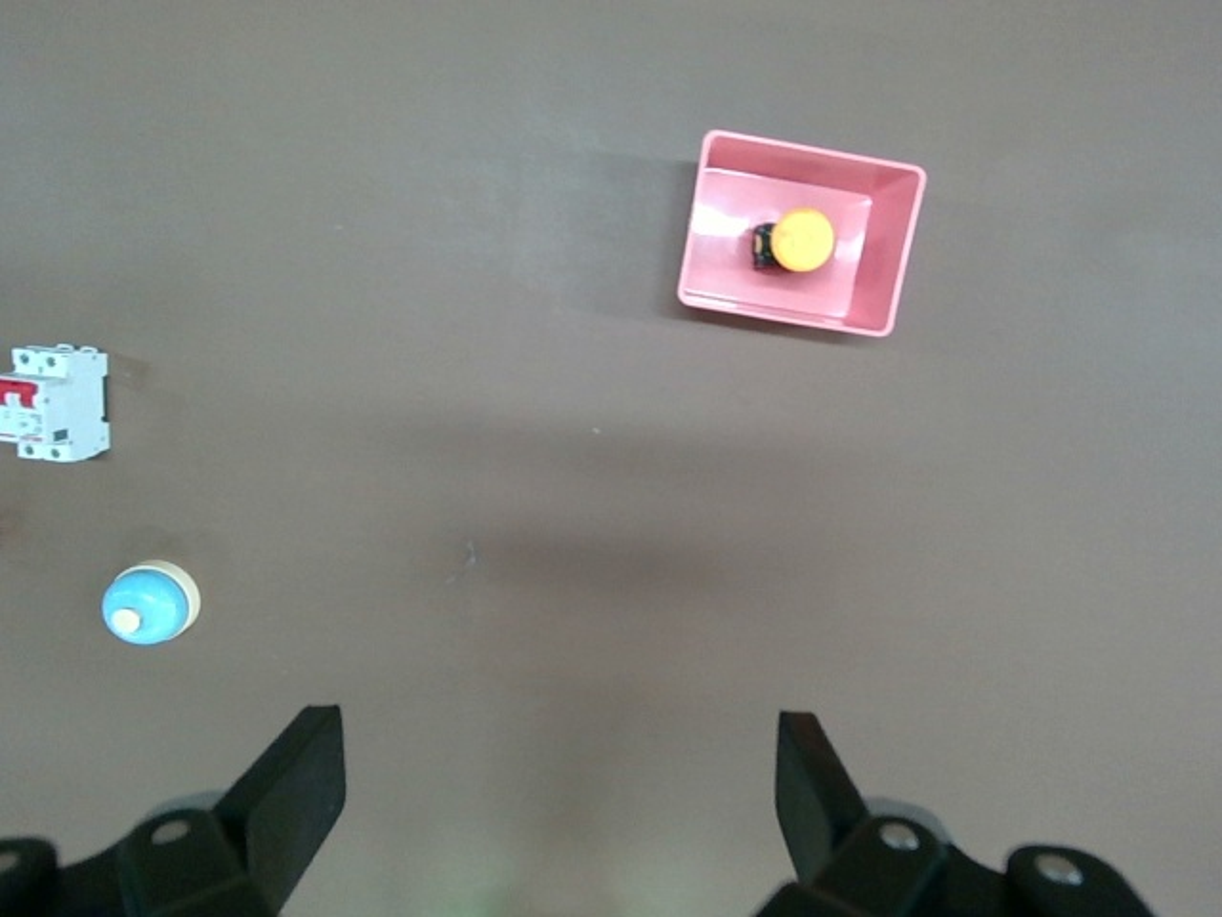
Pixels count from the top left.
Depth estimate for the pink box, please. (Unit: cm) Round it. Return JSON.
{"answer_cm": 53}
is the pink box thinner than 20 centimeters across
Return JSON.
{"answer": true}
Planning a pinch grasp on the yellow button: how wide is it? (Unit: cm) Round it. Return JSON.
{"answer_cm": 4}
